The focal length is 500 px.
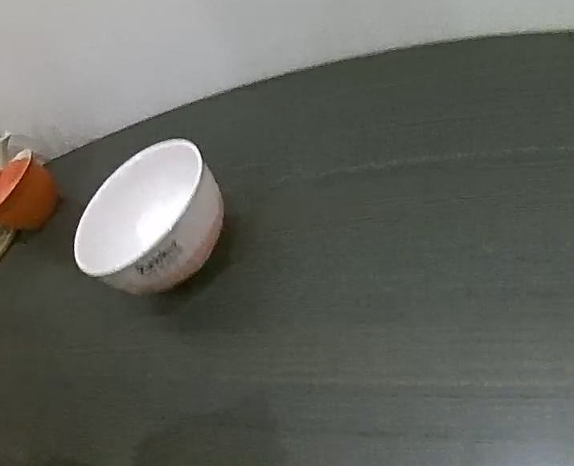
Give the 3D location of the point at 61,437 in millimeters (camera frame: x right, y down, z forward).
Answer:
(-172, 142, 320)

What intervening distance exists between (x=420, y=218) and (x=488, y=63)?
161 millimetres

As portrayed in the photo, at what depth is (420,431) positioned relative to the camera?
0.212m

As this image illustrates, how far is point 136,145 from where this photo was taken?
515mm

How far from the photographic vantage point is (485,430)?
0.651ft

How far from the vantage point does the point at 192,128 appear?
47.4cm

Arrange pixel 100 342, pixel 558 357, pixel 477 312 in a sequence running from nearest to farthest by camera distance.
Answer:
pixel 558 357, pixel 477 312, pixel 100 342

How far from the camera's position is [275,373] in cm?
26.8

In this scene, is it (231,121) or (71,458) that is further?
(231,121)

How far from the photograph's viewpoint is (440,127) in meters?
0.327

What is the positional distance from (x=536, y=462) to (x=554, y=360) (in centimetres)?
5.0

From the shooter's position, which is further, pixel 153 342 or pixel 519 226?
pixel 153 342

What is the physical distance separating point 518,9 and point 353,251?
24.5 centimetres

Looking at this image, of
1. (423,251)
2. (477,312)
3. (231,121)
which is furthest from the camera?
(231,121)

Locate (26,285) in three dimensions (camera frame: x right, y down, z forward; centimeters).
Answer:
(-27.4, 4.1, 47.0)

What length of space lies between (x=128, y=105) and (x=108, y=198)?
0.208 meters

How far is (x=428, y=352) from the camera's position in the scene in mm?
235

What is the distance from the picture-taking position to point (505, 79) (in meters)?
0.332

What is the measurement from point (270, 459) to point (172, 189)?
20.7 centimetres

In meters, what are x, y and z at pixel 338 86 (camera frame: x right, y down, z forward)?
(0.041, -0.126, 0.408)

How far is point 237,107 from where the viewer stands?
46.1cm

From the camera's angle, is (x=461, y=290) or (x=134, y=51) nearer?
(x=461, y=290)

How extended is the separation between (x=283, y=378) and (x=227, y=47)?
0.318 m
